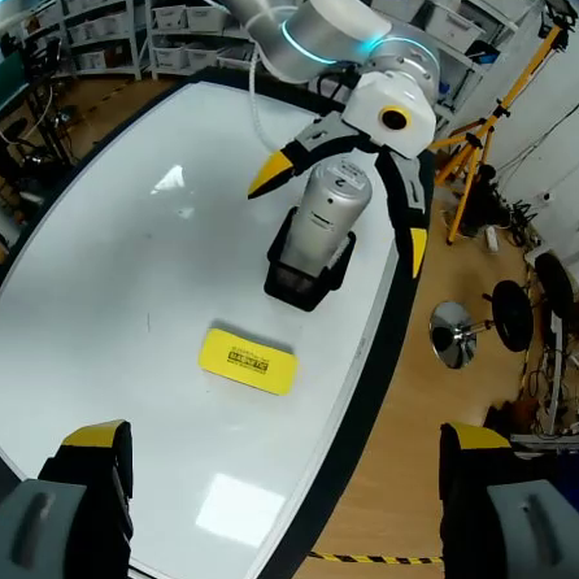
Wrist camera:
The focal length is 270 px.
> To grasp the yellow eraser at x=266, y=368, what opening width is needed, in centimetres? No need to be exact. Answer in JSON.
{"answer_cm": 5}
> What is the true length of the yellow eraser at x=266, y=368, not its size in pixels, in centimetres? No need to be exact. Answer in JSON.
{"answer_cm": 11}
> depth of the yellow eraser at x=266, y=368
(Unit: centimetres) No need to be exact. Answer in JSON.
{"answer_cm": 30}
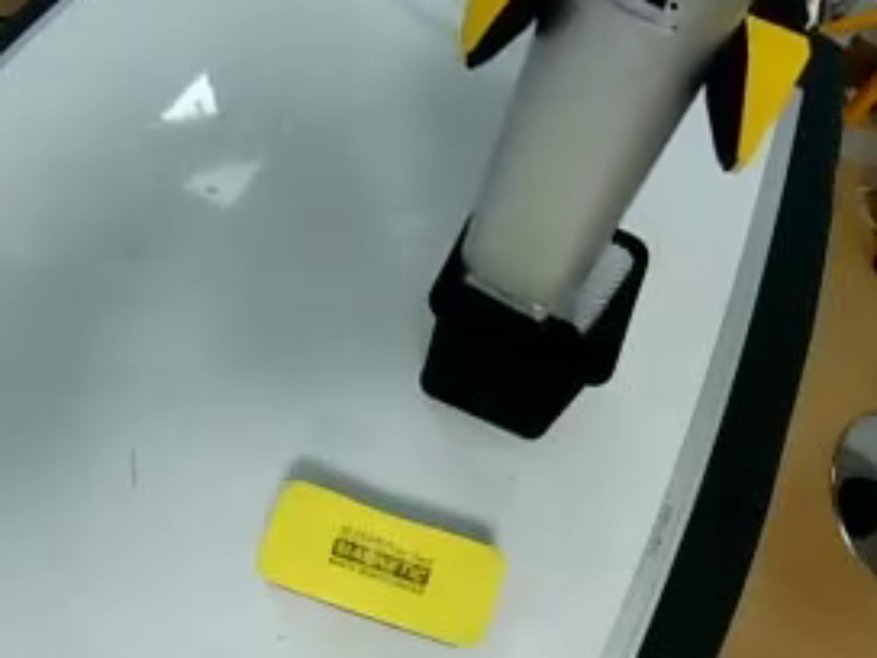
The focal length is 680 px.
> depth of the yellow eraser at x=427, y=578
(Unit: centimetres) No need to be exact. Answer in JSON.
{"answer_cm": 30}
